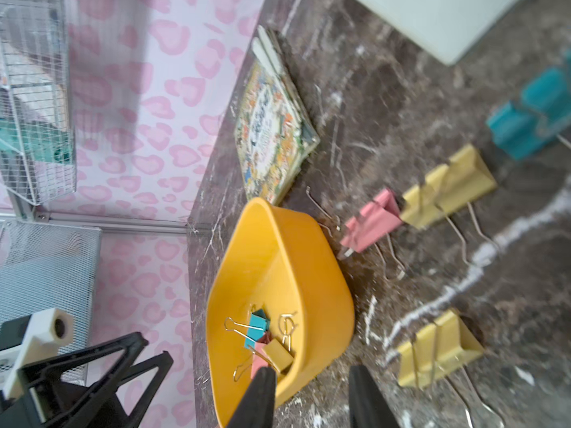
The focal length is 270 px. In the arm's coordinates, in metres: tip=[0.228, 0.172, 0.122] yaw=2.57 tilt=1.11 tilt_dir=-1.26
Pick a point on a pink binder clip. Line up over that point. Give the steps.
Pink binder clip: pixel (378, 220)
Going straight down, the gripper lands at: (455, 344)
Error right in the picture ≈ -0.050 m
Error up in the picture ≈ 0.070 m
Picture right, in the arm's axes = (cos(yaw), sin(yaw)) = (cos(2.57), sin(2.57)) = (-0.841, 0.541)
Picture up, in the arm's axes = (-sin(yaw), cos(yaw)) = (-0.541, -0.841)
Move = error right × picture right + error up × picture up = -0.050 × (-0.841, 0.541) + 0.070 × (-0.541, -0.841) = (0.004, -0.086) m
Target = tip + move = (0.228, 0.172) + (0.004, -0.086) = (0.232, 0.086) m
Length of the move = √(0.004² + (-0.086)²) = 0.086 m
Lined up before moving (within 0.02 m)? 0.086 ≥ 0.02, so no
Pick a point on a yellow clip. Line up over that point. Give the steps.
Yellow clip: pixel (458, 181)
Going straight down, the gripper lands at: (455, 344)
Error right in the picture ≈ 0.009 m
Error up in the picture ≈ 0.082 m
Picture right, in the arm's axes = (cos(yaw), sin(yaw)) = (cos(2.57), sin(2.57)) = (-0.841, 0.541)
Picture up, in the arm's axes = (-sin(yaw), cos(yaw)) = (-0.541, -0.841)
Move = error right × picture right + error up × picture up = 0.009 × (-0.841, 0.541) + 0.082 × (-0.541, -0.841) = (-0.052, -0.064) m
Target = tip + move = (0.228, 0.172) + (-0.052, -0.064) = (0.176, 0.108) m
Length of the move = √((-0.052)² + (-0.064)²) = 0.082 m
Lined up before moving (within 0.02 m)? 0.082 ≥ 0.02, so no
